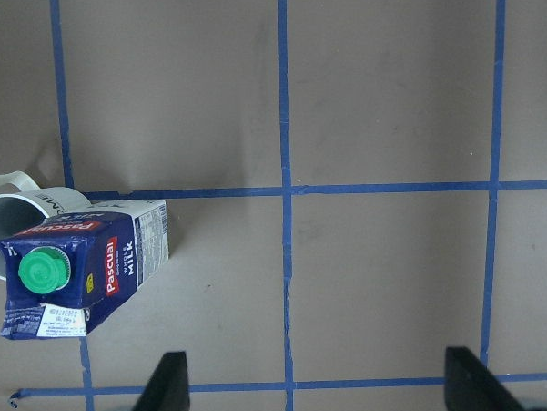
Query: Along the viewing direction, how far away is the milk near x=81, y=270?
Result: Looks like 296 millimeters.
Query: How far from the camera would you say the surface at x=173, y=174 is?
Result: The depth is 477 millimeters.
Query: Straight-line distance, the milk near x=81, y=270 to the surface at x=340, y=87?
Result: They're about 316 millimeters apart.
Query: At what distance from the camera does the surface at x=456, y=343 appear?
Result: Roughly 505 millimeters.
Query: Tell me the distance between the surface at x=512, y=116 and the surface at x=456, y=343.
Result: Approximately 272 millimeters.
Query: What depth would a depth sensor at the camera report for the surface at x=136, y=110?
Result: Somewhere near 467 millimeters.
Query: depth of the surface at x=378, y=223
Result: Roughly 484 millimeters from the viewpoint.
